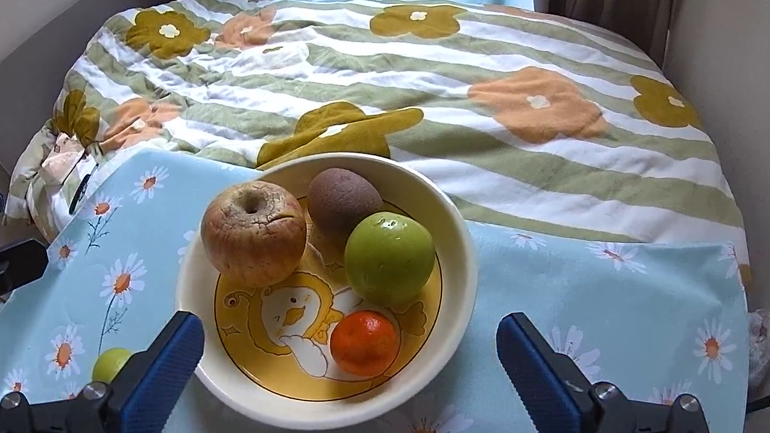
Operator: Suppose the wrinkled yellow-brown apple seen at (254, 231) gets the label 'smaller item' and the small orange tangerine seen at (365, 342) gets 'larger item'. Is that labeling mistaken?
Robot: Yes.
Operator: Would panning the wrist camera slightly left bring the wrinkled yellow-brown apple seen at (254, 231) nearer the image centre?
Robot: Yes.
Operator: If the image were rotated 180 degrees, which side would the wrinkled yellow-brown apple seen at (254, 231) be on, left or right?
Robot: Right.
